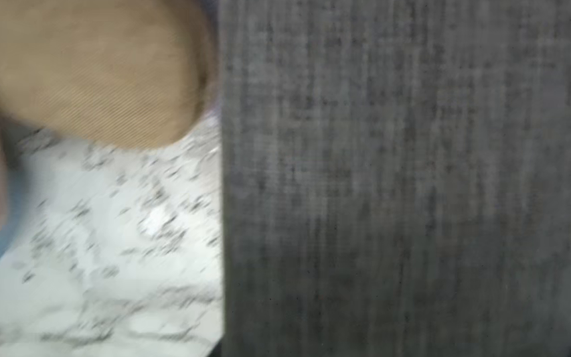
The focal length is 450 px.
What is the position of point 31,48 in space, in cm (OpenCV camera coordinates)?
(-8.7, -4.5, 18.4)

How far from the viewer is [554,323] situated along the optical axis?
0.060 m

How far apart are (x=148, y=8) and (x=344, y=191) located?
132mm

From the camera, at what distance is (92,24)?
0.560 ft

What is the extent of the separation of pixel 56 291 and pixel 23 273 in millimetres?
17

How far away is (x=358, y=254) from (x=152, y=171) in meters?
0.205

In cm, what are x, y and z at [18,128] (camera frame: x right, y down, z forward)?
(-12.2, -2.5, 25.3)

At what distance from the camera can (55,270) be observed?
270mm

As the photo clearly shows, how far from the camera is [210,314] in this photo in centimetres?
26.4

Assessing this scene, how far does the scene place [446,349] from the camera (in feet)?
0.201

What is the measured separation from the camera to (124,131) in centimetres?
18.3

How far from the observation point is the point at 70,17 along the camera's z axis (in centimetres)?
17.2

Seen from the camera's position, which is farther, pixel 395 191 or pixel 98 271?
pixel 98 271

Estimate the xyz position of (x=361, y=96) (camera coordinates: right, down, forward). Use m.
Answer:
(0.009, -0.009, 0.054)

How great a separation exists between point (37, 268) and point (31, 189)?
37 mm

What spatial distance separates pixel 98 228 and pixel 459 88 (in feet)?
0.778

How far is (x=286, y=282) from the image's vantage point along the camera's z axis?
0.061 metres

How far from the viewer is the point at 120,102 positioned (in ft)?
0.586

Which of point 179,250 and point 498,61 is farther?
point 179,250

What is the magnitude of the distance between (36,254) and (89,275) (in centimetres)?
2.6
